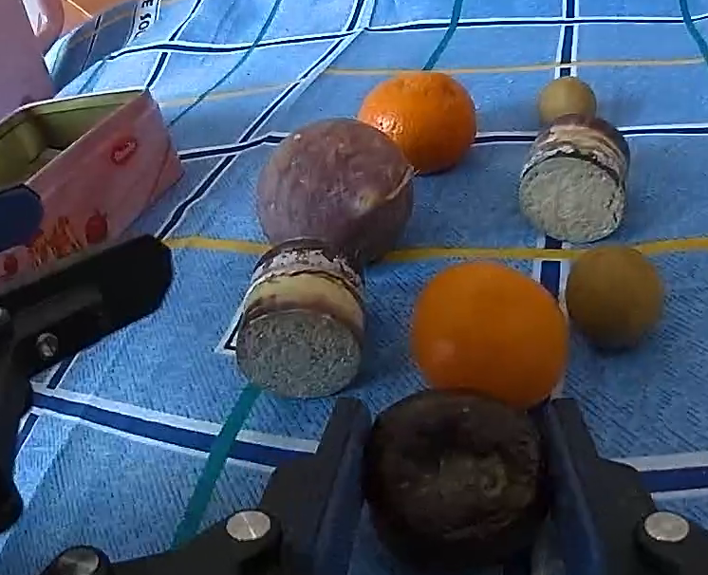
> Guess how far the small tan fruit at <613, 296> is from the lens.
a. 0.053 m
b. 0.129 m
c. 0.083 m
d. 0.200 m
b
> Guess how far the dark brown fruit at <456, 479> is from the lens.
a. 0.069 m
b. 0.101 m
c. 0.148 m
b
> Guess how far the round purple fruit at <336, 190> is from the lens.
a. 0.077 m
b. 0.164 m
b
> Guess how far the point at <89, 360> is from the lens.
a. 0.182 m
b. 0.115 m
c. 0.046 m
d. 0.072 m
a
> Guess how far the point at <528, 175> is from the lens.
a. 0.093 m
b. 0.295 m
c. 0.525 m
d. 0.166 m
d
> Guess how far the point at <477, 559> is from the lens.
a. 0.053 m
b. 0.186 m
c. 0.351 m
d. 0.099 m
d
